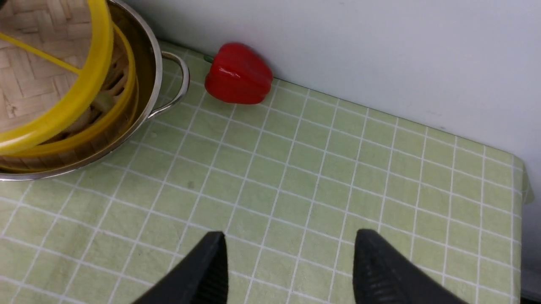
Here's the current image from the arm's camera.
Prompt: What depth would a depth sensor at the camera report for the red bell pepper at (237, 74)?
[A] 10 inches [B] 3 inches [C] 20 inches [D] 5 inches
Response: C

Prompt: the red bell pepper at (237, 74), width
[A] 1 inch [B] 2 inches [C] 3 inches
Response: C

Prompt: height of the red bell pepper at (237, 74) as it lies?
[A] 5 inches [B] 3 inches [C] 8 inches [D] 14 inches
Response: B

